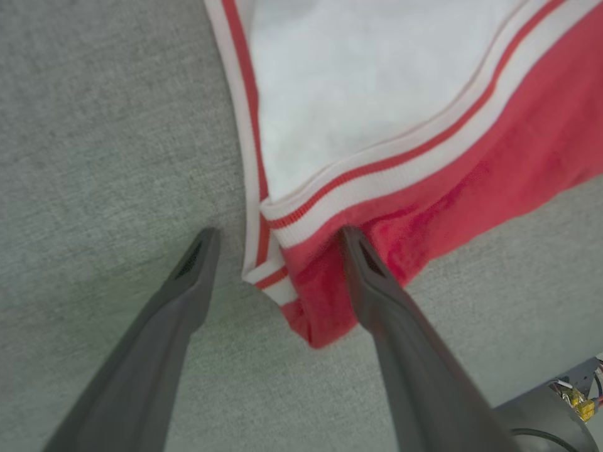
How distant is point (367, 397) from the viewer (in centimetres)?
15.0

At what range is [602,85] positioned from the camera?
0.12m

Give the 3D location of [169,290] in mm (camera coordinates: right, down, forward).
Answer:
(-34, 17, 75)

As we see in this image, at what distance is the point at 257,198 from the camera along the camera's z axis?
0.329 feet

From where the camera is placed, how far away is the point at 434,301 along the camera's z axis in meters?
0.14

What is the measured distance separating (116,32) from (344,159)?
7.7 cm

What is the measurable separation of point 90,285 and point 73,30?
0.259 feet

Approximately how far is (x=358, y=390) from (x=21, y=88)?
0.561 feet

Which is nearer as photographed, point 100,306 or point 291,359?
point 100,306

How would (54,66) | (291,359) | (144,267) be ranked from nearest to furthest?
(54,66) → (144,267) → (291,359)

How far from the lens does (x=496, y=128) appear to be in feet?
0.36

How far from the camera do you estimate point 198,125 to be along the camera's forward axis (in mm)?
90

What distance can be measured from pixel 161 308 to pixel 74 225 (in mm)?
48

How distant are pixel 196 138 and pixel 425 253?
90 mm

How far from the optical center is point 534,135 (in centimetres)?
11.5

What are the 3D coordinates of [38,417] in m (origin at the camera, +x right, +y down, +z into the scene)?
(-0.104, 0.077, 0.109)

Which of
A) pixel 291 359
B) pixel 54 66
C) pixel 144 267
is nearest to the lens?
pixel 54 66

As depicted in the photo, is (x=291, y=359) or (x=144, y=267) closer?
(x=144, y=267)

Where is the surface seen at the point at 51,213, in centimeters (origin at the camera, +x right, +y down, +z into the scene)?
(-7.8, -0.4, 8.7)

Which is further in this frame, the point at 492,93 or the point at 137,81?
the point at 492,93

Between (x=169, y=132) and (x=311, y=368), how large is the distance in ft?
0.36

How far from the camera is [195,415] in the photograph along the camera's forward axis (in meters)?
0.13

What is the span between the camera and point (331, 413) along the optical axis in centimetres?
14.7
